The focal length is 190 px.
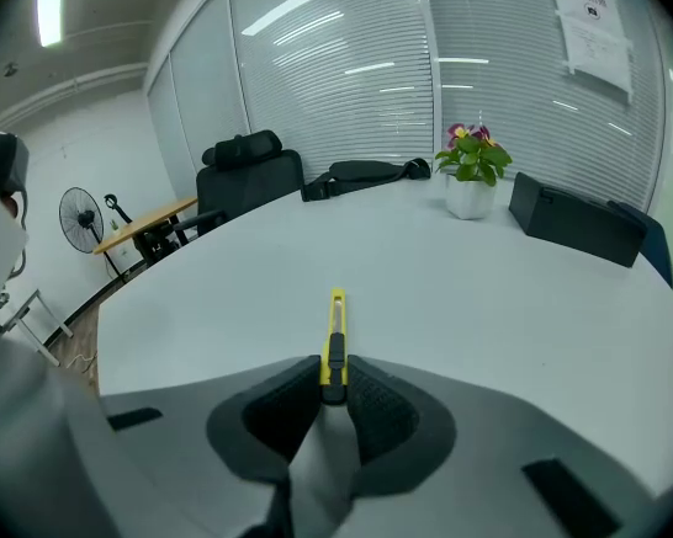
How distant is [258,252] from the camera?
25.8 cm

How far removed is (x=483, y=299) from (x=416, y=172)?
55.9cm

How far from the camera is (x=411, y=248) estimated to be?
21.7 centimetres

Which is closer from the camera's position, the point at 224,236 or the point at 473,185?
the point at 473,185

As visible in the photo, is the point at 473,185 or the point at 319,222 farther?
the point at 319,222

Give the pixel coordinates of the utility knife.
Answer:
(337, 336)

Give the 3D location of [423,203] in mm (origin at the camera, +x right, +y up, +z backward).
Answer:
(178, 133, -349)

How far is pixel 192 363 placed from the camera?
4.62 inches

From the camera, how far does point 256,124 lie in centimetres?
91.7

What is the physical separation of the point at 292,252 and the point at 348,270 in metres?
0.087

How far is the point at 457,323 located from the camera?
124 mm

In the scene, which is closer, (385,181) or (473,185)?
(473,185)

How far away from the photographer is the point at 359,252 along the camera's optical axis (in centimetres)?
22.2

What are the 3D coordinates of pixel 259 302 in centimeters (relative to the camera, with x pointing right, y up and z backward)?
(-7.4, -3.2, -17.0)

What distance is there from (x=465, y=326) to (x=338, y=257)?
148 mm

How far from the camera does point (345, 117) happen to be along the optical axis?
0.698 m

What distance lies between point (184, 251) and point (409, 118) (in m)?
0.863

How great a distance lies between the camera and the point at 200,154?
4.345 feet
